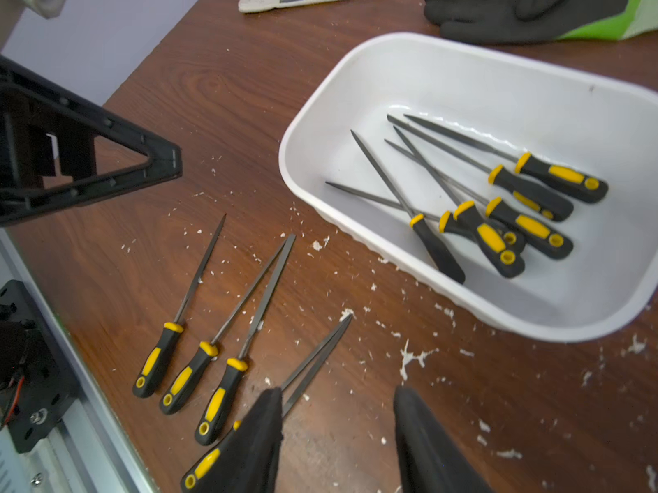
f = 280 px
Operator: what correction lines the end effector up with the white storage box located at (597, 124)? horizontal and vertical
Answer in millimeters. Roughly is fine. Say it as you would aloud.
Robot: One hundred eighty-three millimetres right and seventy-four millimetres up
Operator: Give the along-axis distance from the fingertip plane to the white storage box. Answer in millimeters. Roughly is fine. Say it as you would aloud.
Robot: One hundred forty-one millimetres
